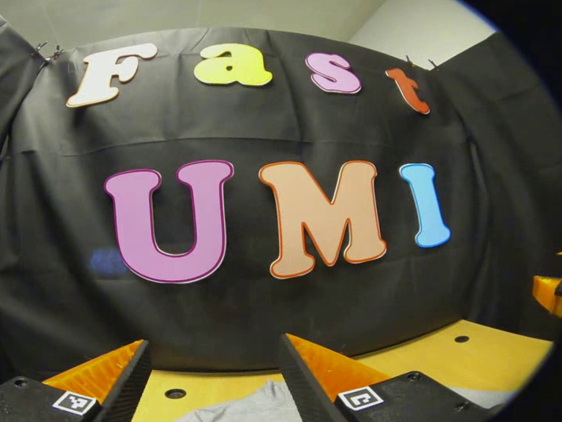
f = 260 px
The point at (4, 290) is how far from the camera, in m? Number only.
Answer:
0.318
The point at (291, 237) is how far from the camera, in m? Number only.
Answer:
0.604
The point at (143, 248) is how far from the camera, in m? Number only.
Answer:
0.519
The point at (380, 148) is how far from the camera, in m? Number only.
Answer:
0.718
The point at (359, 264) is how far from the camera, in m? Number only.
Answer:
0.623
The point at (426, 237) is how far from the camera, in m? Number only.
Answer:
0.671
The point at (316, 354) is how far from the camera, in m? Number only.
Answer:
0.116
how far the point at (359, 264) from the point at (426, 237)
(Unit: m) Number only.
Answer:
0.257
